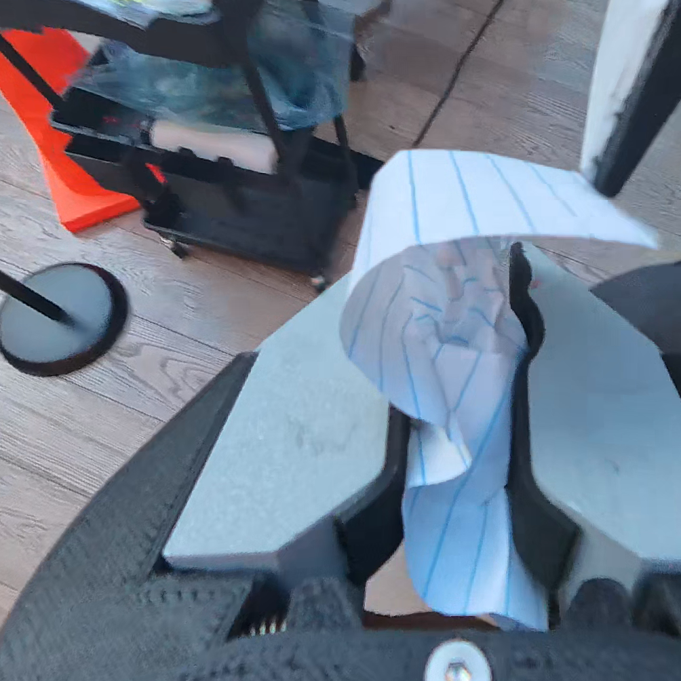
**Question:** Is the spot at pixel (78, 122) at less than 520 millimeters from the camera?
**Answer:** no

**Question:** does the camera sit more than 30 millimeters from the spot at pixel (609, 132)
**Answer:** yes

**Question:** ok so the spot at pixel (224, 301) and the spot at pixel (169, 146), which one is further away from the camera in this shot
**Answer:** the spot at pixel (224, 301)

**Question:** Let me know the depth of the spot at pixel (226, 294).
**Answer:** ~1251 millimeters

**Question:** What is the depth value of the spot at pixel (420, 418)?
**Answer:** ~82 millimeters

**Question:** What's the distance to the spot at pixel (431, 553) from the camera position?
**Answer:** ~90 millimeters

